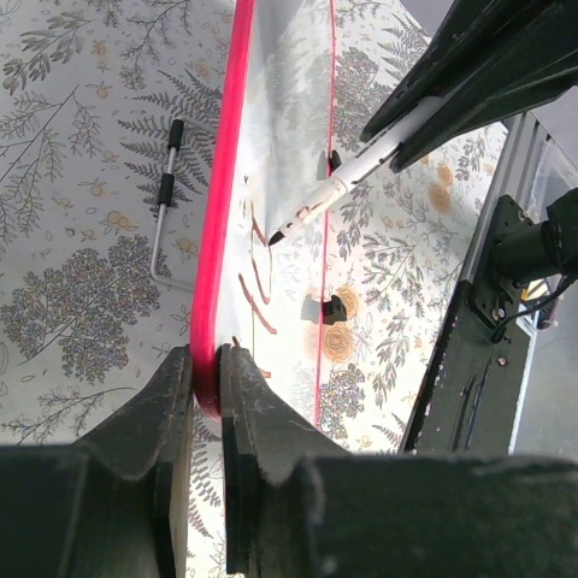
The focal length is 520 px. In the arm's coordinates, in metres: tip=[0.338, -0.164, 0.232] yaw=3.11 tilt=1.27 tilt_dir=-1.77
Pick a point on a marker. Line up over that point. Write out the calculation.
Marker: pixel (376, 153)
Going straight down, the gripper lands at: (54, 428)
Offset right in the image ≈ 0.059 m
Offset up in the image ≈ 0.081 m
Image right, in the arm's axes = (cos(yaw), sin(yaw)) = (cos(3.11), sin(3.11)) = (-1.000, 0.032)
Image up, in the arm's axes = (-sin(yaw), cos(yaw)) = (-0.032, -1.000)
Move = offset right * image right + offset up * image up = 0.059 * (-1.000, 0.032) + 0.081 * (-0.032, -1.000) = (-0.062, -0.079) m
New position = tip + move = (0.338, -0.164) + (-0.062, -0.079) = (0.276, -0.243) m
Distance to move = sqrt((-0.062)^2 + (-0.079)^2) = 0.100 m
Lined up to begin with (within 0.02 m)? 0.100 >= 0.02, so no
